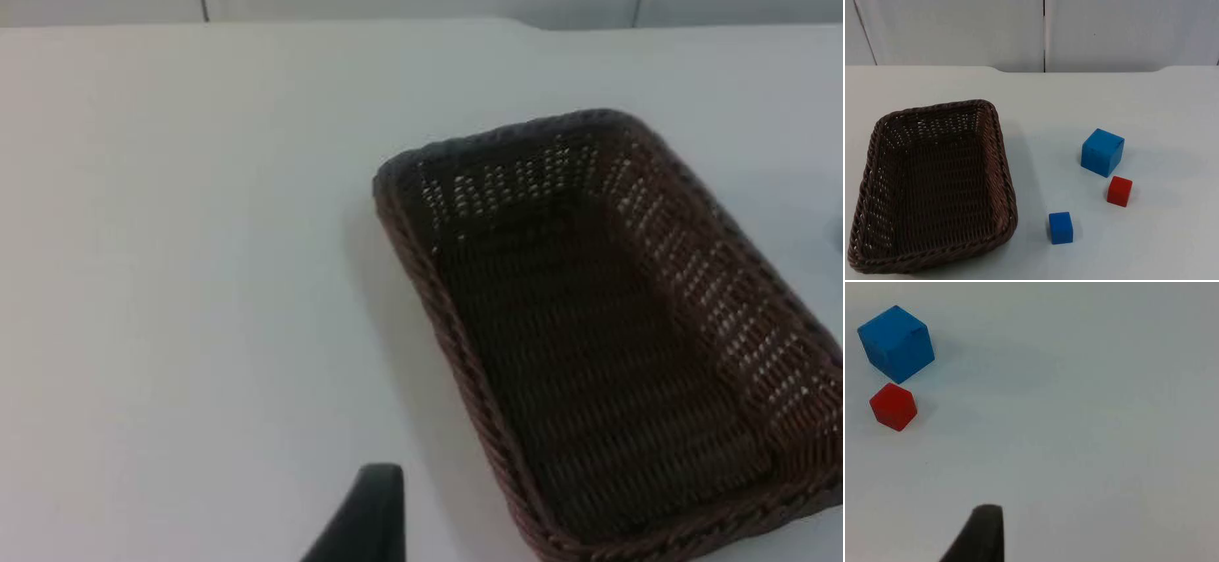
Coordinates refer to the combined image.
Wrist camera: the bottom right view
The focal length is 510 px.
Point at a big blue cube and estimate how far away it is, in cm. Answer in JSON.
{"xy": [896, 344], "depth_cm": 48.9}
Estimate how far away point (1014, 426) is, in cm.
48.4
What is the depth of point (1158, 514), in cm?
42.1
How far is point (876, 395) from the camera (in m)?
0.475
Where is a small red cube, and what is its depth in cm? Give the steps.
Pixel: (893, 405)
Edge pixels: (879, 391), (910, 422)
Span in pixels = sqrt((910 - 879)^2 + (422 - 391)^2) = 44 px
Real span: about 4.1 cm
Distance = focal length * real span / span in pixels = 510 * 4.1 / 44 = 47.5 cm
